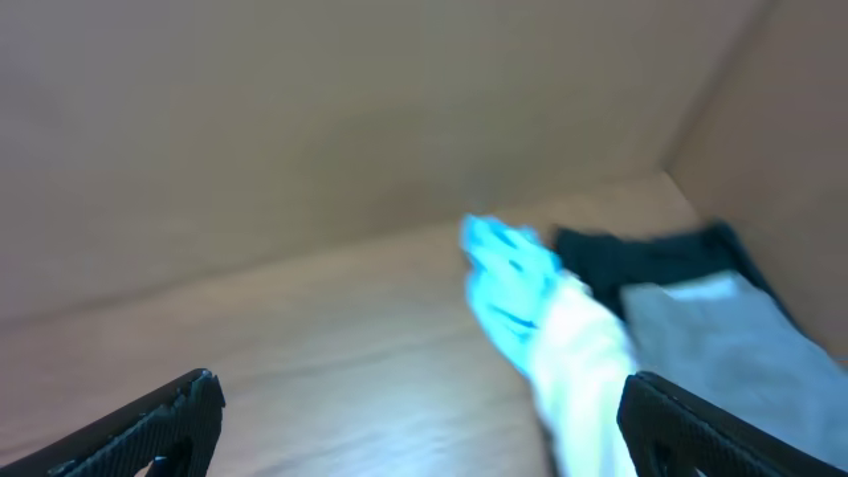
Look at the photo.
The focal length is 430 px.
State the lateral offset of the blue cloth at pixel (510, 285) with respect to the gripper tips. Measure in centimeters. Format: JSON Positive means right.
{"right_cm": 10.2}
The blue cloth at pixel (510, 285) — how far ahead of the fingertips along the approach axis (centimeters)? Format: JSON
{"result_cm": 36.0}
